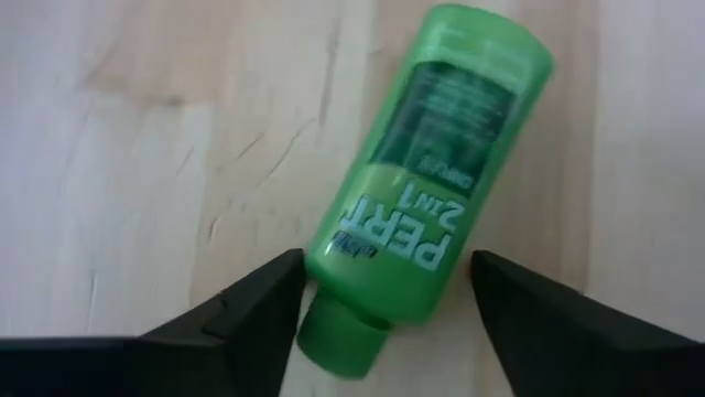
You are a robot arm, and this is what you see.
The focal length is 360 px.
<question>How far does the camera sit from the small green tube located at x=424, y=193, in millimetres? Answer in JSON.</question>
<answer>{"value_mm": 79}</answer>
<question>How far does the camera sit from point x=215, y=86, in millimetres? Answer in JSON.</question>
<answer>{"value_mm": 107}</answer>
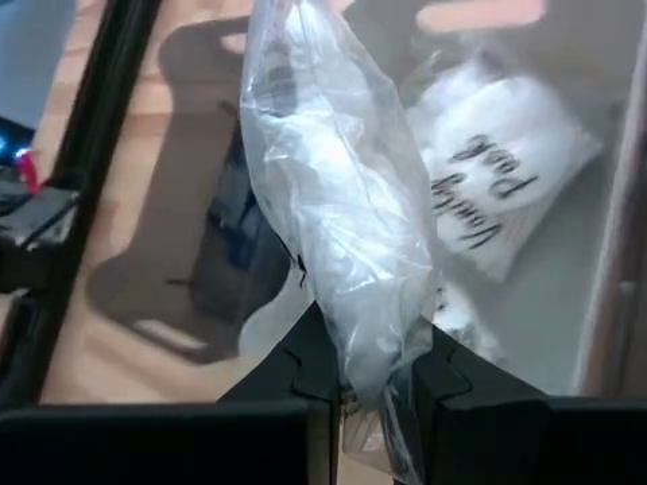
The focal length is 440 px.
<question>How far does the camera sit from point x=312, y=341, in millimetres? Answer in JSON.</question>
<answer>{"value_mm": 77}</answer>
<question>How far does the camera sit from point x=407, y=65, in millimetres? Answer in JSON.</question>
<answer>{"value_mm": 241}</answer>
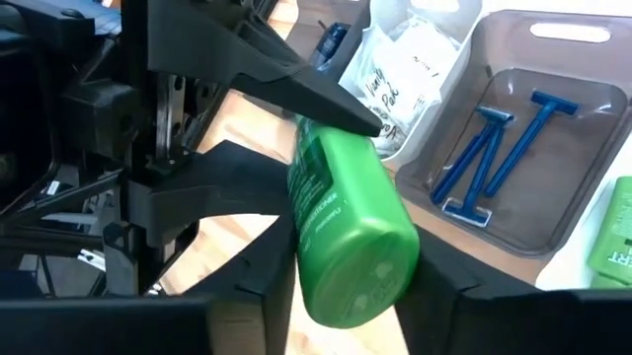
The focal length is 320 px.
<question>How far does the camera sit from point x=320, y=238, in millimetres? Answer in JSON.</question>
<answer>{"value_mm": 80}</answer>
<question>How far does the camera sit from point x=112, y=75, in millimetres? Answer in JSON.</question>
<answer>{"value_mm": 108}</answer>
